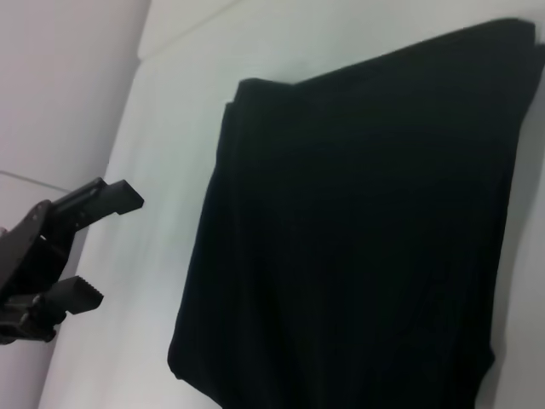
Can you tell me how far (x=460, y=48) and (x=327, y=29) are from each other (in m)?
0.14

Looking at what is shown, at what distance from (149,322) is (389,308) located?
1.036ft

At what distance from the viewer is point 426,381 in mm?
251

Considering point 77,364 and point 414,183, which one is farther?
point 77,364

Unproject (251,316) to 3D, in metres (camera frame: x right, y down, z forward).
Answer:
(-0.018, 0.075, 0.350)

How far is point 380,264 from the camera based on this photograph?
28.8cm

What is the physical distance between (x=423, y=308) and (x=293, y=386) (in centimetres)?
9.9

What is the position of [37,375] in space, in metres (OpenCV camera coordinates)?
(-0.363, 0.255, 0.787)

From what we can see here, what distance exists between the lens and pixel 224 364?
14.10 inches

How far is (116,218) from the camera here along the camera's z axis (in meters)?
0.69

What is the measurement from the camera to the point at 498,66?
0.27m

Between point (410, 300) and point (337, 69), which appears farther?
point (337, 69)

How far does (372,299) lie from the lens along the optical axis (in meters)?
0.28

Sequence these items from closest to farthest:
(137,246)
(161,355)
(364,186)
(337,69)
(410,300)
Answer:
(410,300), (364,186), (337,69), (161,355), (137,246)

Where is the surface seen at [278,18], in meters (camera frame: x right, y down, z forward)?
(0.001, -0.174, 0.480)

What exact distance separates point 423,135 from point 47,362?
2.378 feet

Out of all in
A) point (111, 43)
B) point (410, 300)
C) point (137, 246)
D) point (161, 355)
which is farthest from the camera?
point (111, 43)

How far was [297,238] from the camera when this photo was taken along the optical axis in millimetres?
349

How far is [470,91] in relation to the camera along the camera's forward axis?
0.28m

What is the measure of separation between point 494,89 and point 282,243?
16.5cm

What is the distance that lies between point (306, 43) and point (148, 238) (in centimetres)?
28.5

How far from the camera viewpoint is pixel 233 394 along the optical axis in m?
0.35
